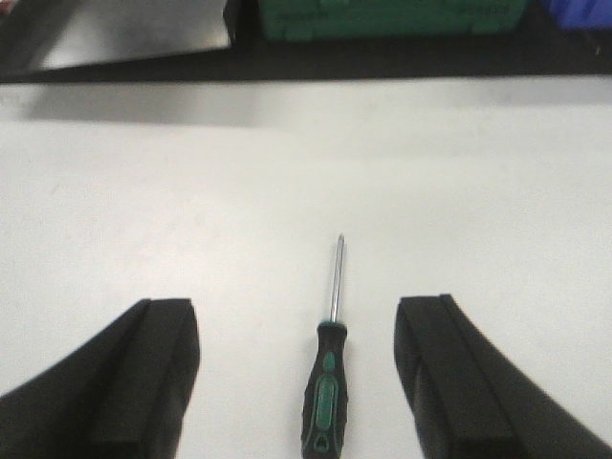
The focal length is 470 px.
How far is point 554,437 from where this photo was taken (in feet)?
0.222

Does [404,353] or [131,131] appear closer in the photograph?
[404,353]

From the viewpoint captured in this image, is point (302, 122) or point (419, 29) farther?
point (419, 29)

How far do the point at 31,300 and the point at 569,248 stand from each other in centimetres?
50.4

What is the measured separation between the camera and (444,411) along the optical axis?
0.253 ft

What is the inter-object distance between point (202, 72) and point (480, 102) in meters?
0.368

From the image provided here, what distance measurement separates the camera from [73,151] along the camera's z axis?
1.838ft

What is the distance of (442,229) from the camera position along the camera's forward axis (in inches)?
18.63

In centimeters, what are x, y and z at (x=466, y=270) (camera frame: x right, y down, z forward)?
(15.9, 5.8, 44.1)

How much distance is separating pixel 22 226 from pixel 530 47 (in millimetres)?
657

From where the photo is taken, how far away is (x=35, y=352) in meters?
0.399

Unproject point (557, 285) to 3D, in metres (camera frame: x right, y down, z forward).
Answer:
(0.236, 0.070, 0.428)

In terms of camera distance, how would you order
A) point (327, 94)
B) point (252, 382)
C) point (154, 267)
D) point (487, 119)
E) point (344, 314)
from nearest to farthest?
point (252, 382) → point (344, 314) → point (154, 267) → point (487, 119) → point (327, 94)

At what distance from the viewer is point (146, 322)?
0.327ft

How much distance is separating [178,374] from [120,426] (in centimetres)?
2.1

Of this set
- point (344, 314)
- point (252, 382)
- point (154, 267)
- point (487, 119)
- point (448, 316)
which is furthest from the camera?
point (487, 119)

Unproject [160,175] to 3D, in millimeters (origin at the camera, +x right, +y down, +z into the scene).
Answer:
(-152, -37, 532)

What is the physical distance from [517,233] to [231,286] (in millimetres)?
283

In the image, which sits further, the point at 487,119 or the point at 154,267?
the point at 487,119

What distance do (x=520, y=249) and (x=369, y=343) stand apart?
0.181 meters

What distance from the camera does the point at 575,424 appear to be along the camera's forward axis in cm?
7.1

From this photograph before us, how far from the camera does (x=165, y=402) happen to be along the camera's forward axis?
86mm

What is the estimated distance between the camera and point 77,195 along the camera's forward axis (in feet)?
1.687
